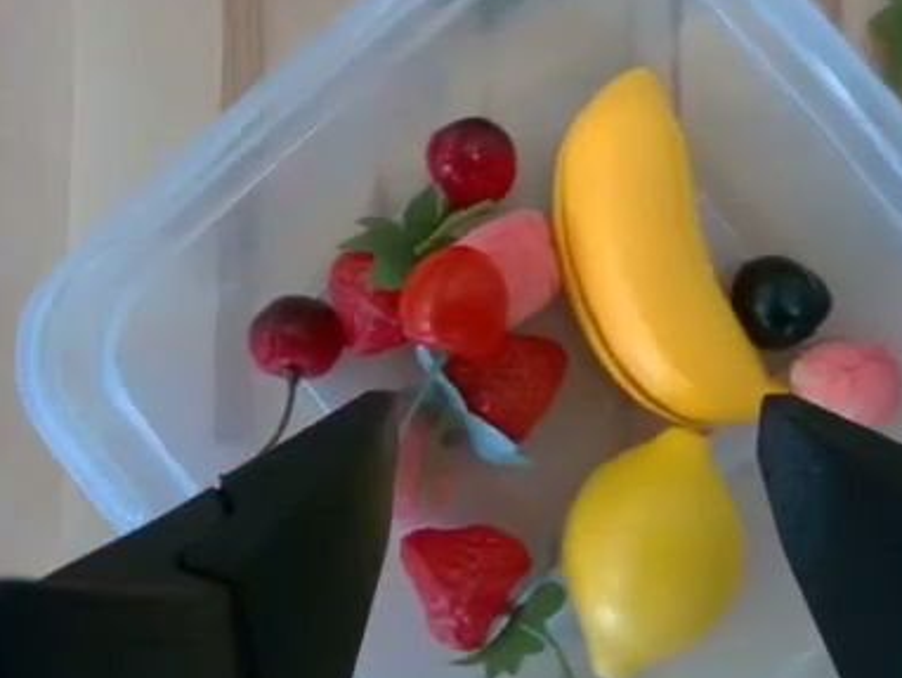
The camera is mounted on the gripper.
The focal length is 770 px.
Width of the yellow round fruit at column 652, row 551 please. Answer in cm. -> about 4.4 cm
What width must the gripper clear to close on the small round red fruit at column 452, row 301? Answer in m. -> about 0.026 m
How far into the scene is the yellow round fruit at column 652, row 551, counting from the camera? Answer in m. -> about 0.174 m
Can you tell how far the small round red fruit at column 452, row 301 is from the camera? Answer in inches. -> about 7.0 in
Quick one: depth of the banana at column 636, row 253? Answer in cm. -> about 18.2 cm
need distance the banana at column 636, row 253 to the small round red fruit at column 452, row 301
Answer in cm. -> about 4.5 cm
